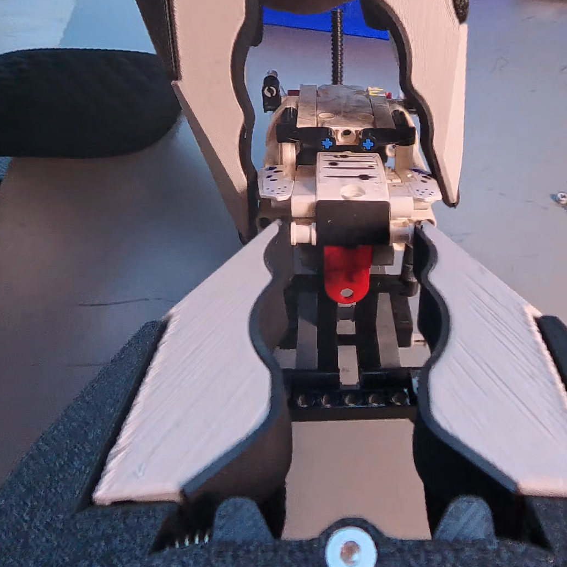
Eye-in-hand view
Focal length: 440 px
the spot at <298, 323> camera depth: 17.4 centimetres
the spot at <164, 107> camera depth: 35.3 centimetres
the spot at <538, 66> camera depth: 37.1 centimetres
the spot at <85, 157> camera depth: 34.5 centimetres
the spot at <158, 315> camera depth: 25.7 centimetres
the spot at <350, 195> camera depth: 14.5 centimetres
